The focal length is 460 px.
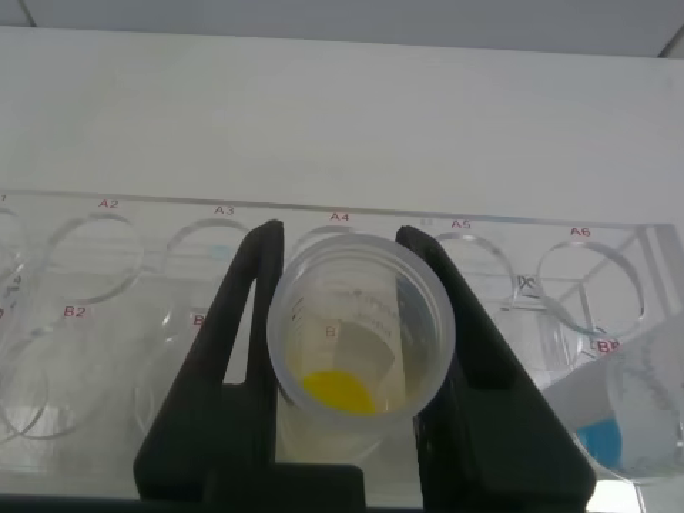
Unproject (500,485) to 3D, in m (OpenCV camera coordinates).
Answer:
(0.021, 0.031, 0.063)

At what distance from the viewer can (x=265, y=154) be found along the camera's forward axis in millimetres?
245

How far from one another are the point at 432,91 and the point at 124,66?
0.185 meters

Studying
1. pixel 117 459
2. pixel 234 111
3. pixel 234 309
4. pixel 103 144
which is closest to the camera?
pixel 234 309

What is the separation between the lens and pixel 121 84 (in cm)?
26.1

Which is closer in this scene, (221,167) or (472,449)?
(472,449)

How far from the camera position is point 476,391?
7.7 centimetres

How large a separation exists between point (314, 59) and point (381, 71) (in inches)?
1.65

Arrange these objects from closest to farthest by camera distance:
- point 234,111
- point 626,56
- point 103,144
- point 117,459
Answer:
point 117,459 → point 103,144 → point 234,111 → point 626,56

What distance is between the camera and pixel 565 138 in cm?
26.8

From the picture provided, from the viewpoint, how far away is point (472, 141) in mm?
261

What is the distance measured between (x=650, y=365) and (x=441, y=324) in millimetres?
54

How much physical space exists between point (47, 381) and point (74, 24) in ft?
0.751

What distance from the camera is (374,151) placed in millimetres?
253

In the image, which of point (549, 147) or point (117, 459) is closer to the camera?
point (117, 459)

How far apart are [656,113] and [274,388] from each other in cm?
30.1

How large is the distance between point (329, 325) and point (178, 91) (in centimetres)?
21.5

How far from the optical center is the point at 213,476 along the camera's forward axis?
61mm

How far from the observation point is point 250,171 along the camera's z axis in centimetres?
23.9

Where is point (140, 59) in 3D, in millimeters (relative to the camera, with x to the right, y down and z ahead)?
(-124, -121, 273)

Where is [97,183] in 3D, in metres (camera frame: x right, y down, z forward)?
(-0.125, -0.038, 0.226)

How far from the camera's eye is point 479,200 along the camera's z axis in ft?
0.794

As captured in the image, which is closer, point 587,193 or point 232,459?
point 232,459
